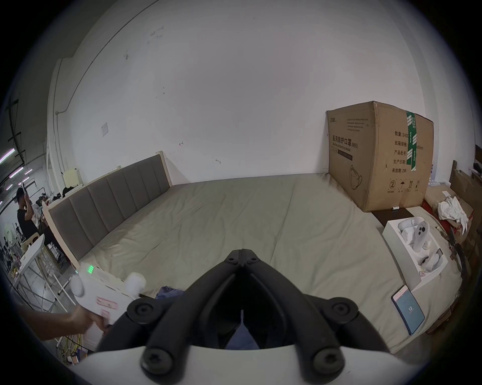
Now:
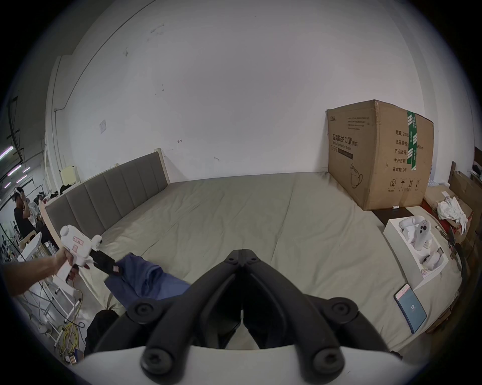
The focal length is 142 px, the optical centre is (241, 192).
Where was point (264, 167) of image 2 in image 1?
[265, 168]
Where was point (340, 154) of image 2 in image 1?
[340, 156]
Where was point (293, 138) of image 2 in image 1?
[294, 139]
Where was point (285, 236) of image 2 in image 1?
[284, 238]
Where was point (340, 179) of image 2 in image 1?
[340, 181]
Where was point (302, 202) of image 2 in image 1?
[302, 204]
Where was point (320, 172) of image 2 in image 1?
[321, 174]
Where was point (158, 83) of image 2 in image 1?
[159, 86]
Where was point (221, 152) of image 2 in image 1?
[222, 155]
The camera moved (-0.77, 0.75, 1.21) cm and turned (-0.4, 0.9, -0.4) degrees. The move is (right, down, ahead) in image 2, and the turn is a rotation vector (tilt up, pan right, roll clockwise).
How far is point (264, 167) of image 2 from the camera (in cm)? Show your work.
In image 1: (265, 168)
Lens distortion: small
Without the rotation = (265, 168) rotated by (0.4, -0.9, 0.4) degrees = (263, 167)
Disparity in x = 263 - 264 = -1 px, too small to triangulate
Depth ≈ 113.9 cm
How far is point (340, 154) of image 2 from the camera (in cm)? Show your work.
In image 1: (340, 156)
Lens distortion: too large to triangulate
Depth ≈ 74.8 cm
